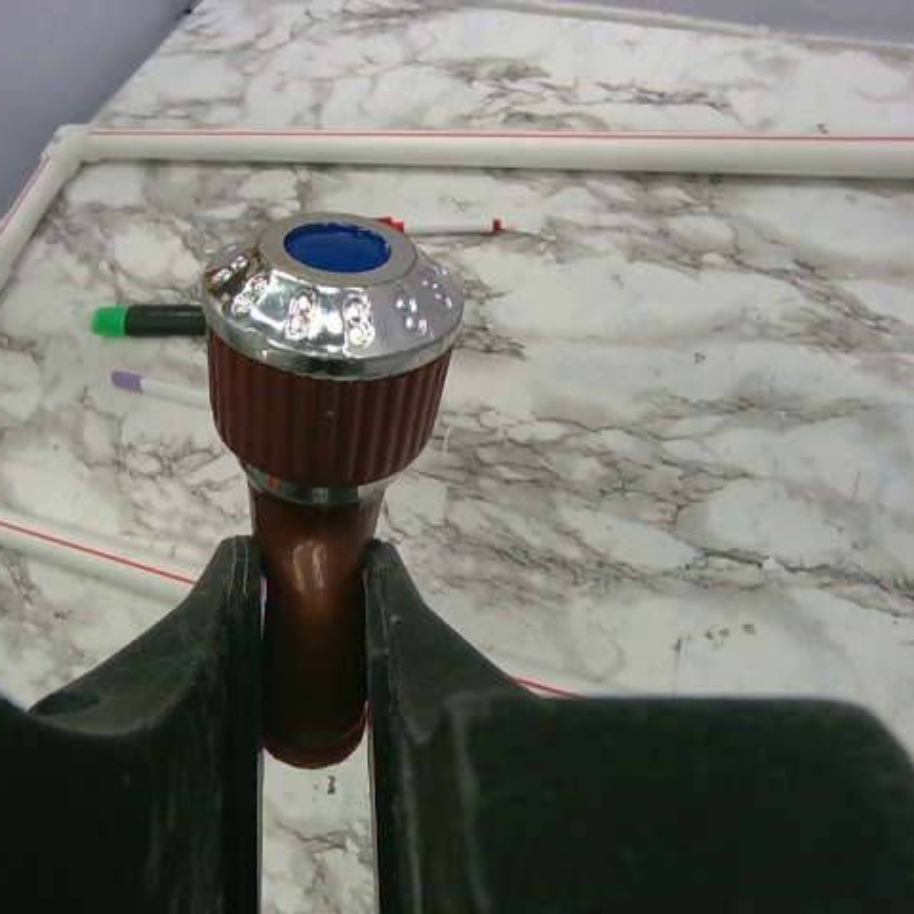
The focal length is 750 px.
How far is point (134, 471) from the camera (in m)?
0.54
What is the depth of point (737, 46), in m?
0.56
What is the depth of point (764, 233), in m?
0.48
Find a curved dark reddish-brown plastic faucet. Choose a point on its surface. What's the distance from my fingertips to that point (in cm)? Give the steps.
Where the fingertips would meet: at (319, 560), depth ≈ 14.9 cm
Curved dark reddish-brown plastic faucet: at (332, 318), depth ≈ 9.6 cm
Ahead = object depth - fingertip depth = 9.6 - 14.9 = -5.3 cm
Right of the fingertips ≈ 0.4 cm
Down from the fingertips ≈ -3.8 cm
Total distance = sqrt(ahead^2 + right^2 + down^2) = sqrt((-5.3)^2 + 0.4^2 + (-3.8)^2) = 6.5 cm
